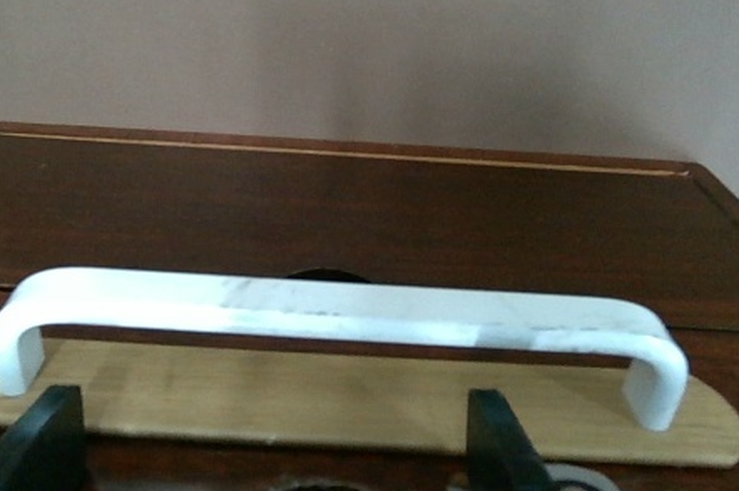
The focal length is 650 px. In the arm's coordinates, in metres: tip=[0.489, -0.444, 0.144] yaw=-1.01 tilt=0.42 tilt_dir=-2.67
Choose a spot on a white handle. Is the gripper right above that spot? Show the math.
White handle: at (330, 316)
Where the gripper would land: (277, 423)
Gap right in the picture ≈ 0.014 m
Gap up in the picture ≈ 0.035 m
Picture right, in the arm's axes = (cos(yaw), sin(yaw)) = (cos(-1.01), sin(-1.01)) = (0.532, -0.847)
Picture up, in the arm's axes = (-sin(yaw), cos(yaw)) = (0.847, 0.532)
Move = gap right × picture right + gap up × picture up = 0.014 × (0.532, -0.847) + 0.035 × (0.847, 0.532) = (0.037, 0.007) m
Target = tip + move = (0.489, -0.444) + (0.037, 0.007) = (0.526, -0.437) m
Length of the move = √(0.037² + 0.007²) = 0.038 m
Lined up (within 0.02 m)? 0.038 ≥ 0.02, so no
